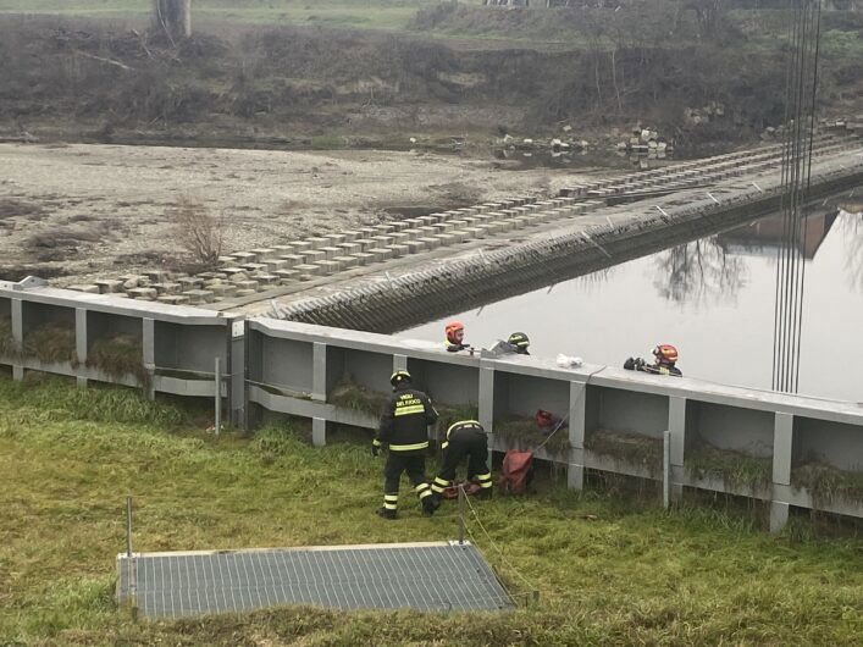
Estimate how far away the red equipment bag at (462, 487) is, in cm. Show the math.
Opposite edges: (444, 494), (482, 489)
Physical size ~ 32.8 cm
Size in pixels = sqrt((482 - 444)**2 + (494 - 489)**2) = 38 px
Focal length ~ 1410 px
Distance from the camera = focal length * physical size / size in pixels = 1410 * 32.8 / 38 = 1217.1 cm
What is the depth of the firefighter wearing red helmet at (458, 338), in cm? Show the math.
Opposite edges: (457, 321), (457, 352)
Physical size ~ 29.5 cm
Size in pixels = 352 - 321 = 31 px
Distance from the camera = focal length * physical size / size in pixels = 1410 * 29.5 / 31 = 1341.8 cm
